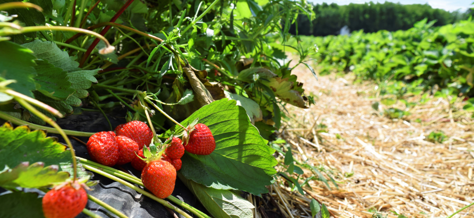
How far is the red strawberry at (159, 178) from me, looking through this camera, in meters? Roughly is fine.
The camera is 0.27 meters from the red strawberry at (159, 178).
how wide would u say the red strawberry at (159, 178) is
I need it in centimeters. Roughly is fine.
About 3 centimeters.
